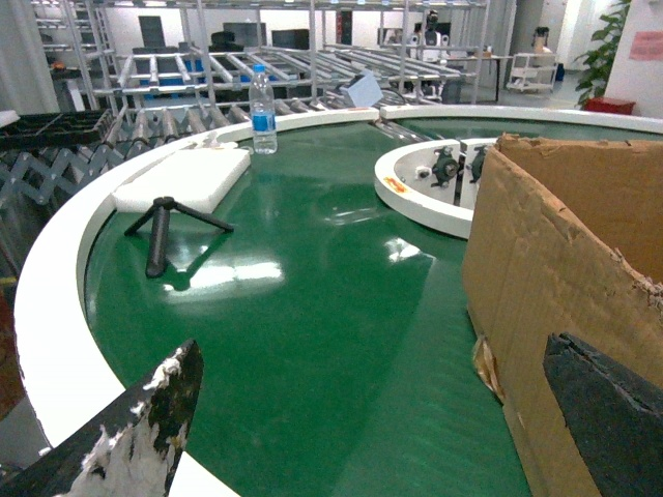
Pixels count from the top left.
1. In the left-right direction, how far is the green conveyor belt near (310, 312) from the fingers in metres? Tell me briefly.
Roughly 0.046 meters to the left.
2. What's the forward offset of the green conveyor belt near (310, 312) from the fingertips along the tool axis in metres? Tell me briefly.
0.328 meters forward.
